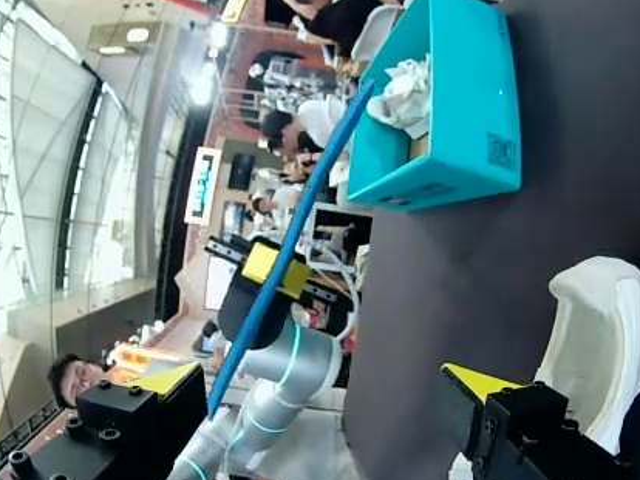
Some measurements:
farther from camera: the spot at pixel x=119, y=255 or the spot at pixel x=478, y=133?
the spot at pixel x=119, y=255
Looking at this photo, is the spot at pixel x=238, y=161 or the spot at pixel x=282, y=68 farther from where the picture was taken?
the spot at pixel x=238, y=161
For the spot at pixel x=506, y=375 and the spot at pixel x=136, y=329, whose distance to the camera is larger?
the spot at pixel x=136, y=329
What is the depth value of the spot at pixel x=209, y=219? Measure in centimetres. No need to be exact. Don't use digits.
seven hundred one centimetres
Determine the distance from the spot at pixel x=282, y=68 to the spot at pixel x=209, y=219. Measure in centimetres. No need to be exact. Don't use digits.
three hundred eighty-seven centimetres
Compute the norm of the vector from the spot at pixel x=478, y=133 to the spot at pixel x=238, y=161. Measure in centimetres. No need to be exact. Don't use digits.
six hundred eighty-seven centimetres
dist the spot at pixel x=506, y=375 to the spot at pixel x=136, y=329? Measure in centimetres. No need to be exact. Don't use digits.
seven hundred sixty-four centimetres
